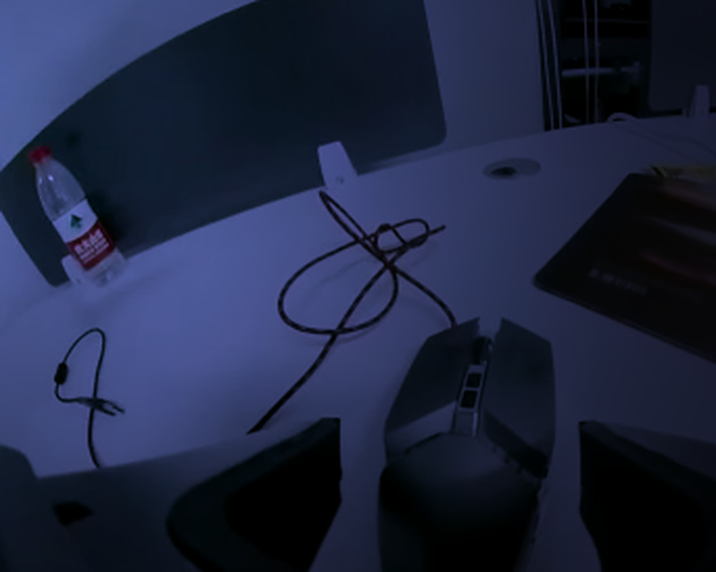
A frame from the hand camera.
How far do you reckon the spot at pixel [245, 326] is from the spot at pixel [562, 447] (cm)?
22.5
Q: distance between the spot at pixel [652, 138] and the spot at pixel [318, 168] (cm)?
47.5
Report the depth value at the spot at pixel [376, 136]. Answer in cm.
39.6
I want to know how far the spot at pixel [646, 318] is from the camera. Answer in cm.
12.0
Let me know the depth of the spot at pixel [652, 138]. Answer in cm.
27.9
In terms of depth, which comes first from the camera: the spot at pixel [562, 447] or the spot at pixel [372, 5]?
spot at pixel [562, 447]
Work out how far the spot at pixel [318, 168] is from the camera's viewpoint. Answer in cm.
43.0
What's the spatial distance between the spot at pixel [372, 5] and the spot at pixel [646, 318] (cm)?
41.6
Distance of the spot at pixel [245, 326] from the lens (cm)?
24.9
